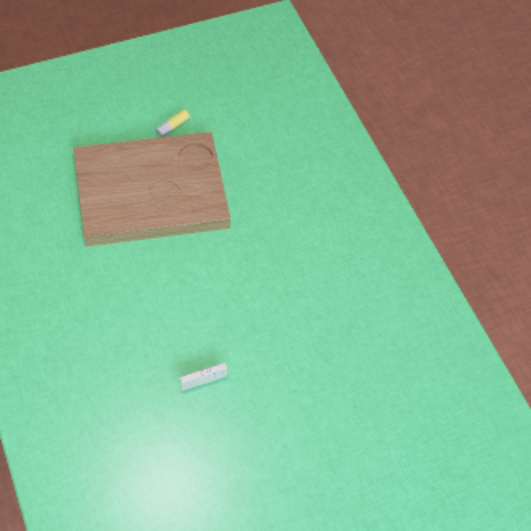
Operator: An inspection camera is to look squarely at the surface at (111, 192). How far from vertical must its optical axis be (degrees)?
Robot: 0
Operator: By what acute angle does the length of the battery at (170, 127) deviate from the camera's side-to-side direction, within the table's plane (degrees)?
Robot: 45
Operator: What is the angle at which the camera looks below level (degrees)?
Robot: 60
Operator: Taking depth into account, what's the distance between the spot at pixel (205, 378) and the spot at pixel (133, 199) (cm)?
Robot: 25.3
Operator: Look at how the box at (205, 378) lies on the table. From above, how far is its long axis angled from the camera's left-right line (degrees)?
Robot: 22
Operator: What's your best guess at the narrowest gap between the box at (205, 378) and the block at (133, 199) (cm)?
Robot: 19.0
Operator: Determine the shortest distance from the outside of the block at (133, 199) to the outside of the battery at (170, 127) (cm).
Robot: 1.4
